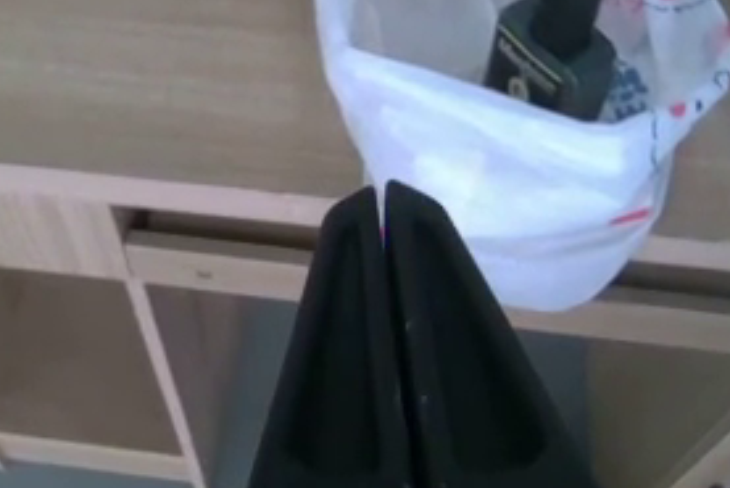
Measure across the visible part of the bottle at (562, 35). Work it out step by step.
Physical size ≈ 6.1 cm
Endpoints: (498, 19), (613, 48)
Apparent size = sqrt((613 - 498)^2 + (48 - 19)^2) = 119 px
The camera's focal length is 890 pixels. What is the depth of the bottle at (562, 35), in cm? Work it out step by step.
Depth = focal length * physical size / apparent size = 890 * 6.1 / 119 = 45.6 cm
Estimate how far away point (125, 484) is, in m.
1.168
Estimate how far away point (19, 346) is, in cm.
112.6
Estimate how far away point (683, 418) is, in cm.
85.0
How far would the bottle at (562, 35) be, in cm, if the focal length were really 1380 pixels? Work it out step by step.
Depth = focal length * physical size / apparent size = 1380 * 6.1 / 119 = 70.7 cm
